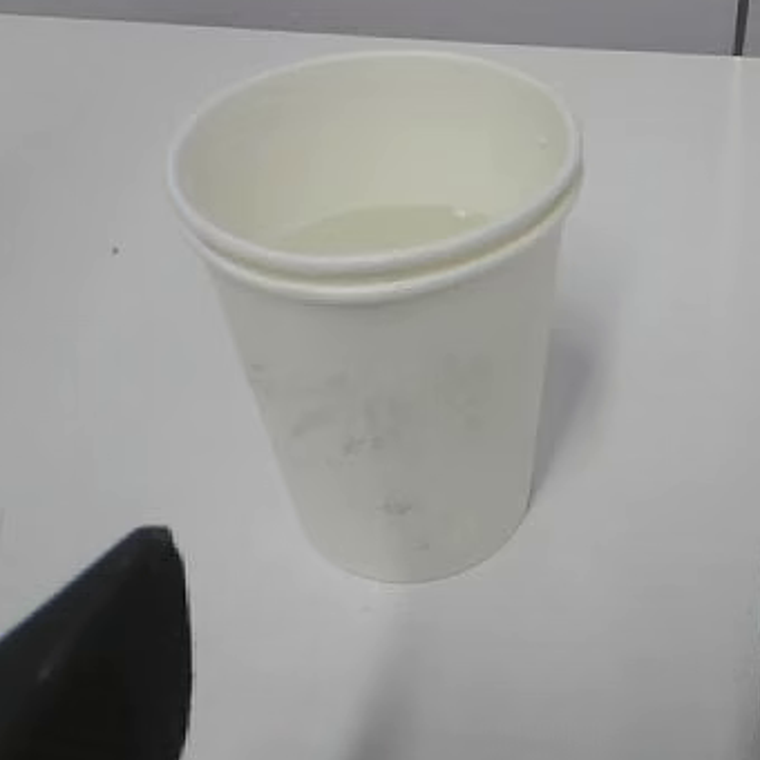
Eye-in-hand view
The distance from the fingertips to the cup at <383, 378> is 7 centimetres.
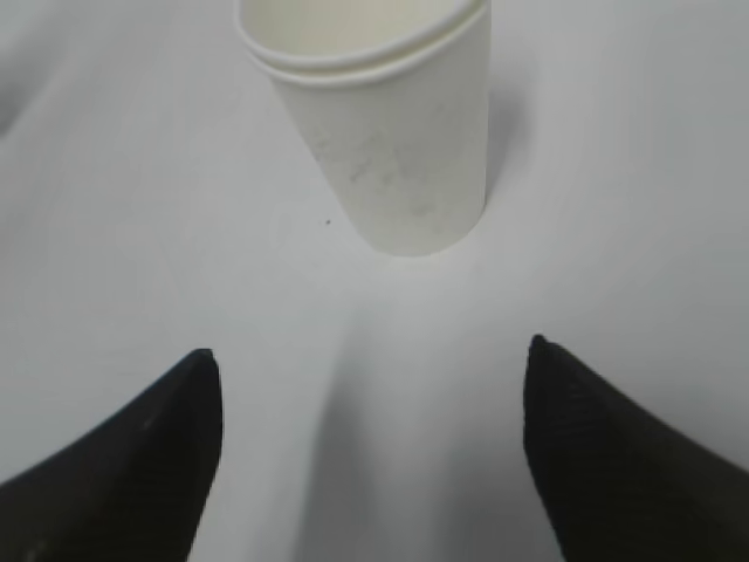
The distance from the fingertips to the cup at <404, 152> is 7 centimetres.
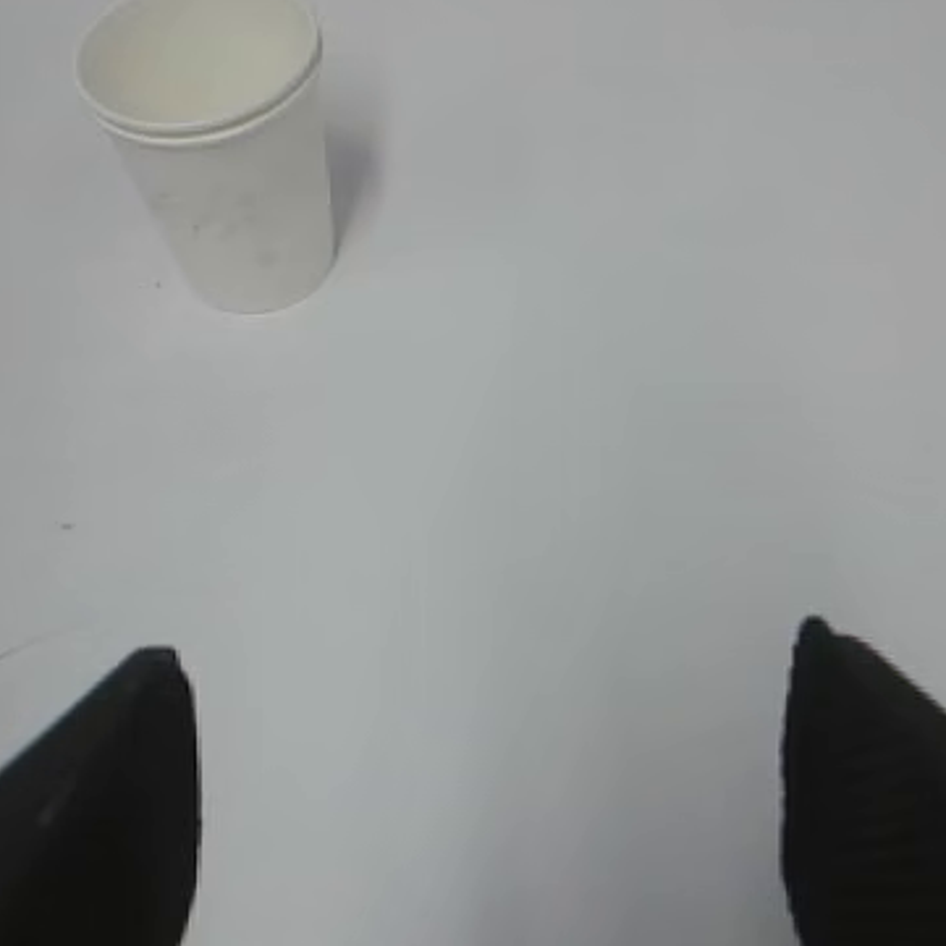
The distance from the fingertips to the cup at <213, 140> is 28 centimetres.
